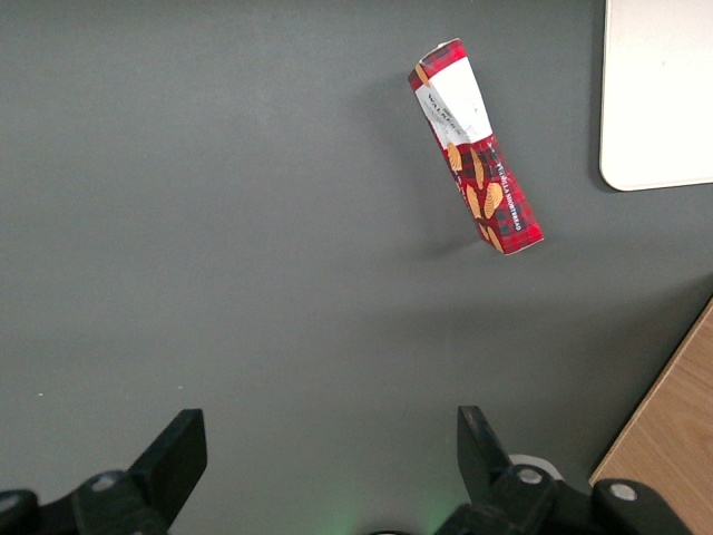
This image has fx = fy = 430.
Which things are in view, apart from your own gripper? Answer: a red plaid package, a pale flat object, a wood-grain object
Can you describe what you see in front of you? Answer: A red plaid package with a white panel and pictures of golden-brown, oval food pieces lies on a plain grey surface. A pale, flat object with a rounded corner is at the upper right, and part of a wood-grain object is at the lower right. The black fingers of your gripper show along the bottom edge.
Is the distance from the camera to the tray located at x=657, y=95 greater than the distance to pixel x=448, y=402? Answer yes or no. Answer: No.
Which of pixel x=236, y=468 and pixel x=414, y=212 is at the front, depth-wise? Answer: pixel x=414, y=212
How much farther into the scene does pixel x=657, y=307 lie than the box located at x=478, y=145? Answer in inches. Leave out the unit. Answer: 5.6
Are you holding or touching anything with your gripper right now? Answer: No, nothing is held between the fingers
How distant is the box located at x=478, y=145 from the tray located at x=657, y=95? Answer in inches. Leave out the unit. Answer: 9.6
